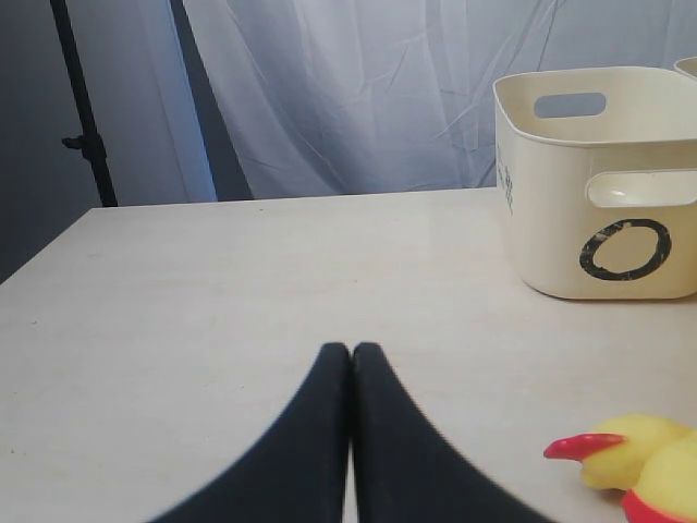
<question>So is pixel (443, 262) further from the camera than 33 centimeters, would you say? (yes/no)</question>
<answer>Yes</answer>
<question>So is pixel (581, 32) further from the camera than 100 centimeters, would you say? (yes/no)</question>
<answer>No</answer>
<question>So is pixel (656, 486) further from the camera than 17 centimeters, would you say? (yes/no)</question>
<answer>Yes</answer>
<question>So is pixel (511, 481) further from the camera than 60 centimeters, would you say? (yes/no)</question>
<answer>No</answer>
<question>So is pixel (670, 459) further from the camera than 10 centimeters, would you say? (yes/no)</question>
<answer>Yes</answer>
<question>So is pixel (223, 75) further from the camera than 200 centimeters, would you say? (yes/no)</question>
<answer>No</answer>
